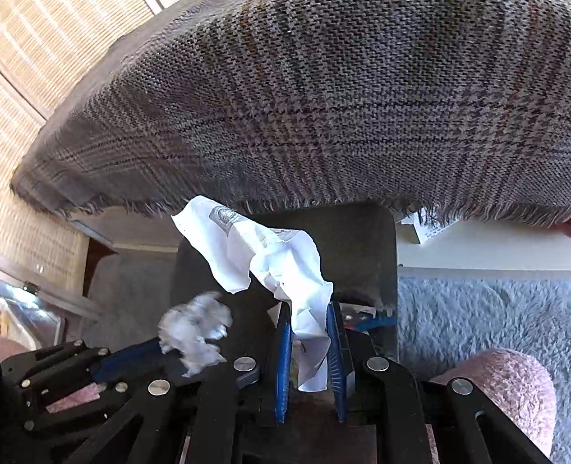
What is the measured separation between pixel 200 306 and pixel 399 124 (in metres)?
0.143

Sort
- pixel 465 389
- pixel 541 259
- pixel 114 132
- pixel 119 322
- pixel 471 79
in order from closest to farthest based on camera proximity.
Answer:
pixel 465 389 → pixel 471 79 → pixel 114 132 → pixel 541 259 → pixel 119 322

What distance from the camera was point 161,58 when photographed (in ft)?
0.389

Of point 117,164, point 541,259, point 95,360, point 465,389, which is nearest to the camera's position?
point 465,389

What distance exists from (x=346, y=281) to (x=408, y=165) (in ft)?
0.284

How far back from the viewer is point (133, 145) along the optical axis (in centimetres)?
18.7

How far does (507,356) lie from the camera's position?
20.4cm

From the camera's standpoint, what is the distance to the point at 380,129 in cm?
13.3

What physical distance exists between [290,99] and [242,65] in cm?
3.0

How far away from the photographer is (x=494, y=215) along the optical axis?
0.169 meters

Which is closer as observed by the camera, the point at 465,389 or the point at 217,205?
the point at 465,389

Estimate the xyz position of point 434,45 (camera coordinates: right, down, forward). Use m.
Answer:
(0.058, -0.077, 0.082)

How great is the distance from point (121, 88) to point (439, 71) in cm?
17.9

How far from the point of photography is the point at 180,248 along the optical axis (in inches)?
9.94

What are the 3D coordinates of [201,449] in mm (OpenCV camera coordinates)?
(-19, 46, 44)

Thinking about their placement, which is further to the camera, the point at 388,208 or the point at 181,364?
the point at 388,208

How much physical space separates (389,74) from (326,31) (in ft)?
0.110

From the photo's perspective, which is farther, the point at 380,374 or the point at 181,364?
the point at 181,364

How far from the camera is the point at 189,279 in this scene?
233 millimetres

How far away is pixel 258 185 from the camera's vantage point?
0.679 feet

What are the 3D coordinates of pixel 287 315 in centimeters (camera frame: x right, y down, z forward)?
(0.1, 3.3, 10.7)

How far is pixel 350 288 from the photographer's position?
0.589 ft

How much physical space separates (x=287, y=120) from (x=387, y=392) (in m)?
0.135
